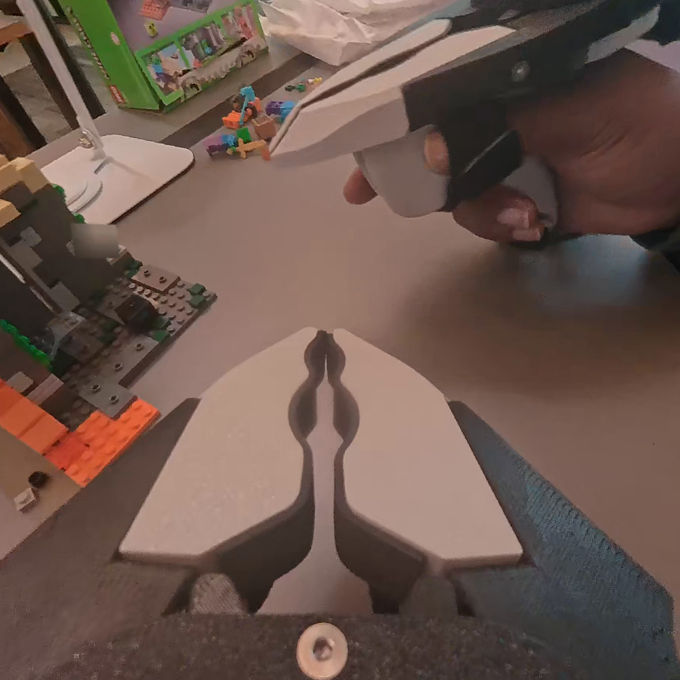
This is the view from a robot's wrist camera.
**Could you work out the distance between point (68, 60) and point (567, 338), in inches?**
~62.3 in

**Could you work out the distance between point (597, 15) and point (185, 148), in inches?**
~14.9 in

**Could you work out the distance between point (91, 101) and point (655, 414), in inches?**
~64.5 in

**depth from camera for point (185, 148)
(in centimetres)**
The depth is 42.2 cm.

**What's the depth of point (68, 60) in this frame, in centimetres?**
Roughly 124.1 cm.

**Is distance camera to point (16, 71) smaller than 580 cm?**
yes

